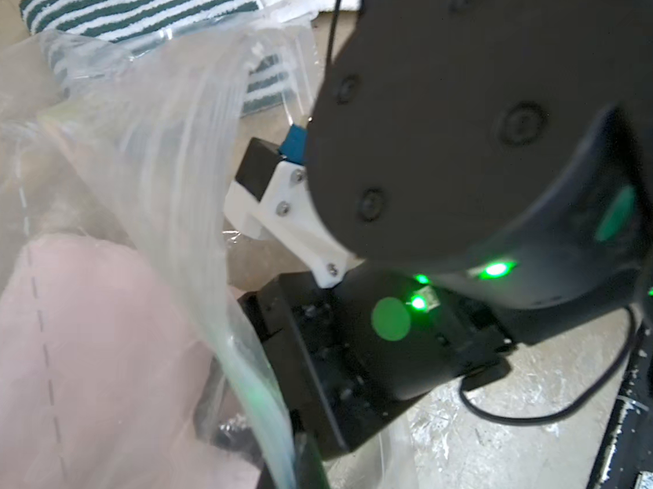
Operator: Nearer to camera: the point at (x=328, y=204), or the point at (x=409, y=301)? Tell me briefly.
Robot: The point at (x=328, y=204) is nearer.
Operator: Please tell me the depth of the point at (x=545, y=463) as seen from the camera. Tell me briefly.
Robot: 25 cm, roughly.
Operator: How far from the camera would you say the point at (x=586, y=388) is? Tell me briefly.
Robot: The point at (x=586, y=388) sits about 27 cm away.
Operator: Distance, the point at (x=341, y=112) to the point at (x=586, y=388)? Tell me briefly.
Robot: Roughly 27 cm in a straight line.
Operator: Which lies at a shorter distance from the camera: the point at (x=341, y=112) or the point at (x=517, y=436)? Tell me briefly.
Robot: I'd say the point at (x=341, y=112).
